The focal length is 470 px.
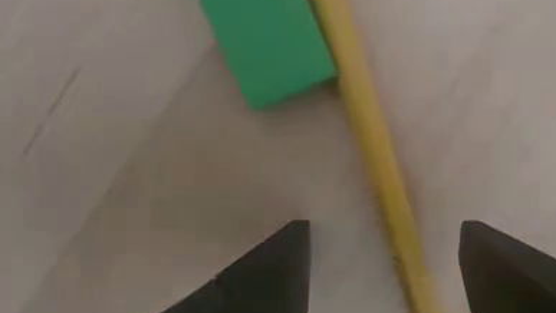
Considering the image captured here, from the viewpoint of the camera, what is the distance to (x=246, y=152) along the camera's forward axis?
10.4 cm

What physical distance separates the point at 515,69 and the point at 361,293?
0.212 feet

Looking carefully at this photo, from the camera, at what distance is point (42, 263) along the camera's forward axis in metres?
0.108

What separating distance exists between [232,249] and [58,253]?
37 millimetres

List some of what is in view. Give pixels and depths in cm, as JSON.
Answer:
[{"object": "green-tipped pencil", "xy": [377, 155], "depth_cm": 10.2}]

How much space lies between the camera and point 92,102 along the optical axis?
0.100m

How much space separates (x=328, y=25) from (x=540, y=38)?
0.049 m

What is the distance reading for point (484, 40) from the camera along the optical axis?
100 millimetres

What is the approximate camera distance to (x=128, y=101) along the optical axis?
0.329ft

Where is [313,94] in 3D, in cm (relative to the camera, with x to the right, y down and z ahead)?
(0.8, -1.4, 10.1)

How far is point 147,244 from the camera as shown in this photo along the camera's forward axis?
10.8 cm

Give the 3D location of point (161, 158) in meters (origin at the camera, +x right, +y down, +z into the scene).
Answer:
(-0.024, 0.000, 0.103)

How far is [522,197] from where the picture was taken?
10.9 centimetres

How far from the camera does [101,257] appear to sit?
10.8 cm

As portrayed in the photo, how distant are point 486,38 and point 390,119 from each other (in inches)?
1.11
